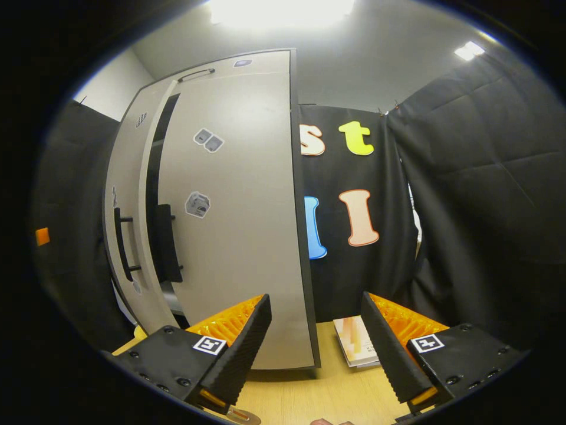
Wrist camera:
Question: Is pixel (296, 339) more distant from the camera than 600 mm?
(A) No (B) Yes
Answer: A

Question: Which has more distance from the camera: pixel (322, 198) or the booklet at (355, 342)?
(A) the booklet at (355, 342) (B) pixel (322, 198)
Answer: B

Question: Quick one: how much further out is pixel (405, 231) than pixel (463, 156)?
(A) 251 mm (B) 396 mm (C) 624 mm (D) 159 mm
Answer: B

Question: How much farther off is pixel (454, 118) than pixel (388, 345)?
(A) 366 mm (B) 206 mm
Answer: A

Question: Find the distance between pixel (349, 163) and the camera.
(A) 1733 mm (B) 899 mm
Answer: B

